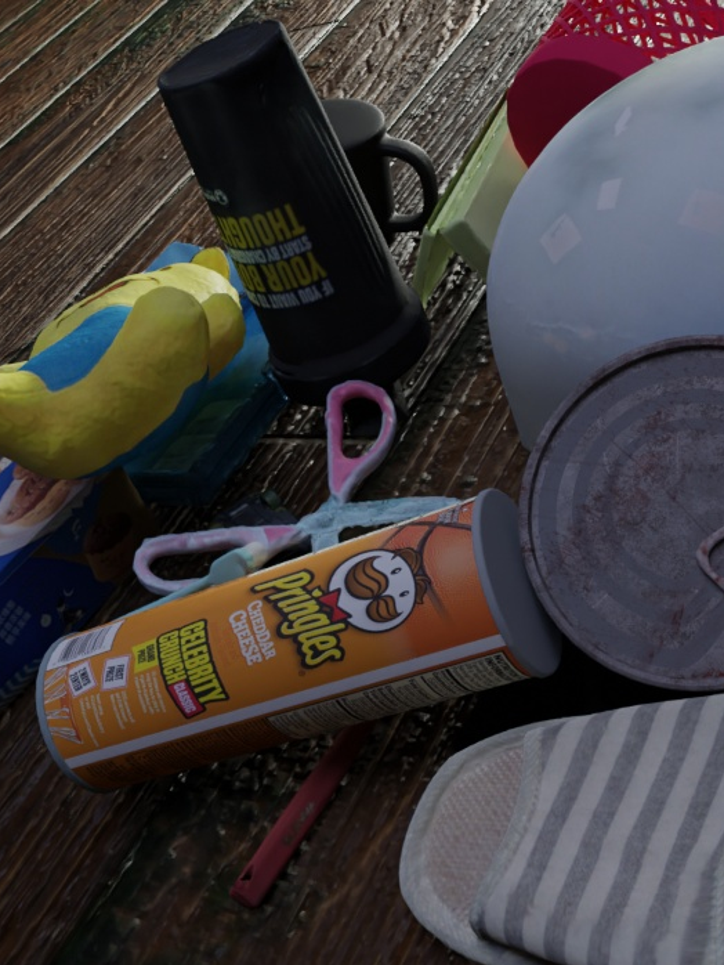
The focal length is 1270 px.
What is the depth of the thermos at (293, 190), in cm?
69.8
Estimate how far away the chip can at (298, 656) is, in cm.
53.3
